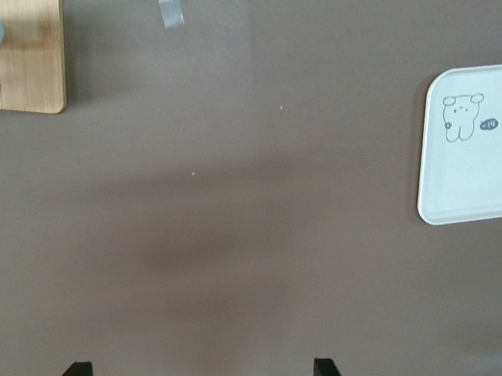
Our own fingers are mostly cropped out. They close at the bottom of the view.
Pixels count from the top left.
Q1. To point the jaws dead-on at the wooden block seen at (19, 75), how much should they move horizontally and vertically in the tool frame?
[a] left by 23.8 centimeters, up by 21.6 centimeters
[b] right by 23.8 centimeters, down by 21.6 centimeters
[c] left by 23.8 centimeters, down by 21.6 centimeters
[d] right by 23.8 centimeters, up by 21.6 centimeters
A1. a

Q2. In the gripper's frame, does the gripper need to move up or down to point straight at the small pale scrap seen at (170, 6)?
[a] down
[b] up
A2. b

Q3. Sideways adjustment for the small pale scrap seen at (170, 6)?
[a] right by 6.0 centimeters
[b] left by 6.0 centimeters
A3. b

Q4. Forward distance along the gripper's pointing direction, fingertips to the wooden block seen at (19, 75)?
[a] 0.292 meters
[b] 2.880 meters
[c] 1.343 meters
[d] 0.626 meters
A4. a

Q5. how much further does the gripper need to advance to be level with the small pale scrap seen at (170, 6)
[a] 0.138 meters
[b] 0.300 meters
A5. b

